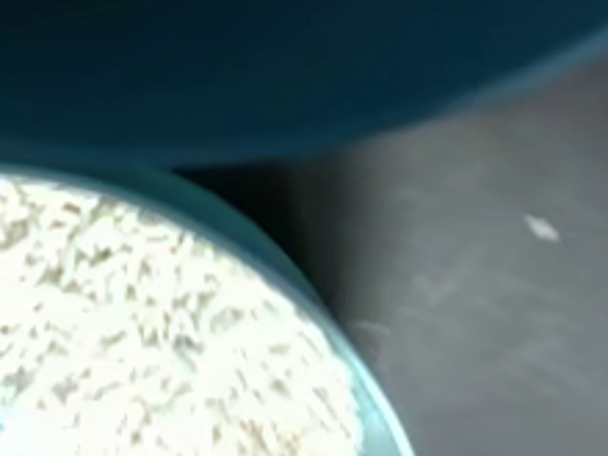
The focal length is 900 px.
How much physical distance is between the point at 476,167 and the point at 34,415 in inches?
3.49

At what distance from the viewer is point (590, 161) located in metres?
0.152

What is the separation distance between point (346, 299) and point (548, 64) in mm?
73

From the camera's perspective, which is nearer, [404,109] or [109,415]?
[404,109]

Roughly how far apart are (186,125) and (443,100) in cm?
2.9

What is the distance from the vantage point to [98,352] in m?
0.155

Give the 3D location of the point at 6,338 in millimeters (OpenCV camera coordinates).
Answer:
(-51, 19, 154)

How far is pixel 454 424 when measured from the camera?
0.170 meters

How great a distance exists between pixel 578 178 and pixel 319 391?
57 mm

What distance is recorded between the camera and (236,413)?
15.4cm

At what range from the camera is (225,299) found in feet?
0.492

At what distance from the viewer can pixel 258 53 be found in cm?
11.1

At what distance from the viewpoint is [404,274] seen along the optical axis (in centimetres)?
15.9

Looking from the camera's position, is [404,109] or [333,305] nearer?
[404,109]

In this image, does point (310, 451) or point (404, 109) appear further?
point (310, 451)

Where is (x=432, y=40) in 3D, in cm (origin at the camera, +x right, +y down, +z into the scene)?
(1.5, -2.2, 10.5)

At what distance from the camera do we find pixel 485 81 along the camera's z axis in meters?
0.098

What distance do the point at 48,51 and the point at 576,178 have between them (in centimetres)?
8.9

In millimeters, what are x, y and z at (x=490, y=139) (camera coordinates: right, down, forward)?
(31, -15, 150)

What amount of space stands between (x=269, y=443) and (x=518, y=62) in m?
0.084

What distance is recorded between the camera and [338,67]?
10.6 cm
